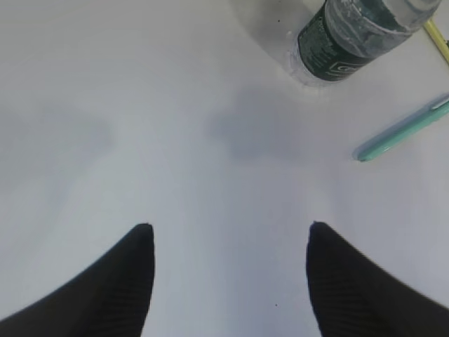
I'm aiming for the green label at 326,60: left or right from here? Right.
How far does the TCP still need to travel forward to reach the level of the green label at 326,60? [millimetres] 178 mm.
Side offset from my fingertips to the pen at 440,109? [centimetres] Right 20.4 cm.
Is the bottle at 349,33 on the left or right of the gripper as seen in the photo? Right.
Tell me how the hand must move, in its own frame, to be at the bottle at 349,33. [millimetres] Right 81 mm, up 66 mm, forward 149 mm.
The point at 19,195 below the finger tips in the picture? No.
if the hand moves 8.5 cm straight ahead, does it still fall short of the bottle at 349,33 Yes.
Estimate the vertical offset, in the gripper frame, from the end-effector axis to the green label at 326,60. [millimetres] Up 46 mm.
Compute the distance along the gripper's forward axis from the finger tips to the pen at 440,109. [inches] 9.1 in.
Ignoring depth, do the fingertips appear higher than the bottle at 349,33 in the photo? No.
